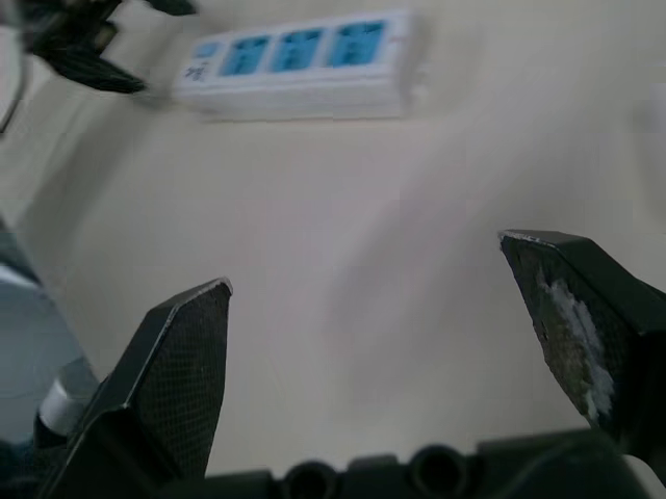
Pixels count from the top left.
is pixel x=420, y=49 nearer to camera compared to pixel x=245, y=123

yep

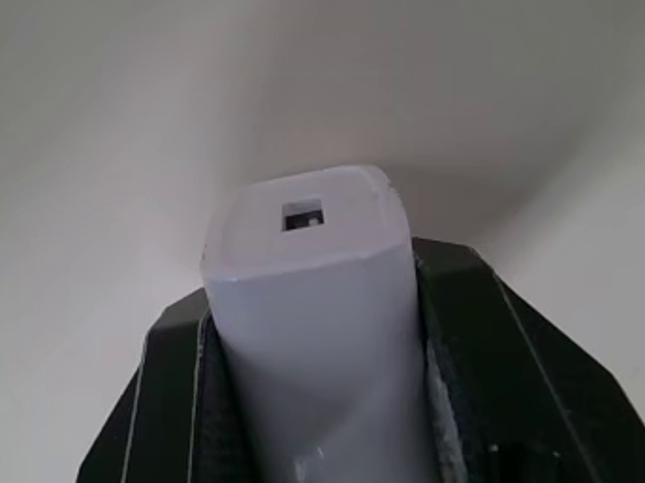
is pixel x=574, y=356 nearer to camera compared to pixel x=271, y=2

yep

